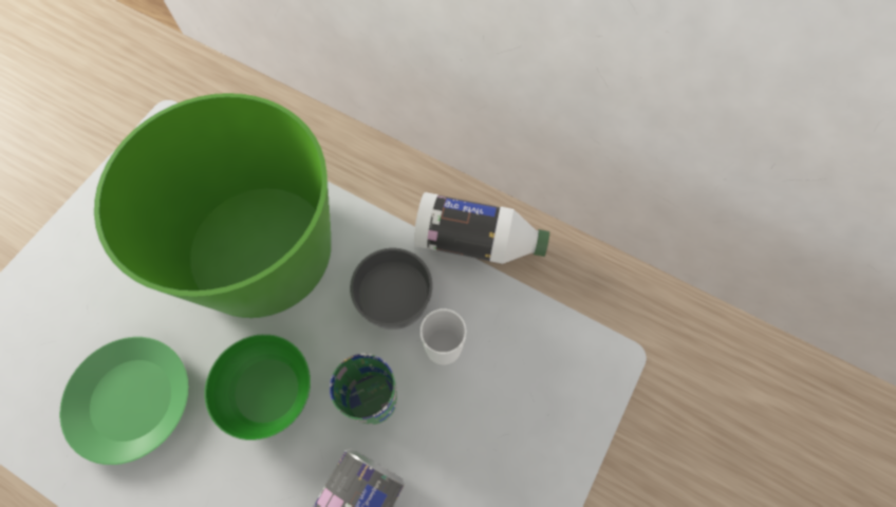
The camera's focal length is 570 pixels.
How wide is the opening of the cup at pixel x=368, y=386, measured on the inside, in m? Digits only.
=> 0.058
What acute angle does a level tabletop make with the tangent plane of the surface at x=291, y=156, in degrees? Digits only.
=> 81
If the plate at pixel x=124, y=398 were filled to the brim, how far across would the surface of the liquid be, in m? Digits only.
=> 0.128
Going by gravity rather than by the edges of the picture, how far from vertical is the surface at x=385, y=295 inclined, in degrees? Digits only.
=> 90
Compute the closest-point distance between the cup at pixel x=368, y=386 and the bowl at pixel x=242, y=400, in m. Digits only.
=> 0.031
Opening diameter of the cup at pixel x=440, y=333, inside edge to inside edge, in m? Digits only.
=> 0.043
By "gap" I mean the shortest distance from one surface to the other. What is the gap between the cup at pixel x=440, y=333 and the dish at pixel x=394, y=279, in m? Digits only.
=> 0.017
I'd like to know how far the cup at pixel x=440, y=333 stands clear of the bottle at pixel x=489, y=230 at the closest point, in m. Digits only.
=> 0.079
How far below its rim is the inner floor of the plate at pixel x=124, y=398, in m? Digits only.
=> 0.013
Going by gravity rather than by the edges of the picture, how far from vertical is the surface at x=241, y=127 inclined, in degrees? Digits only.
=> 9
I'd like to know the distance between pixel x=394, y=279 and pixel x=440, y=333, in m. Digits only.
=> 0.081
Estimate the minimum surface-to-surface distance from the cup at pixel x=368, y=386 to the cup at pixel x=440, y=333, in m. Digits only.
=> 0.041
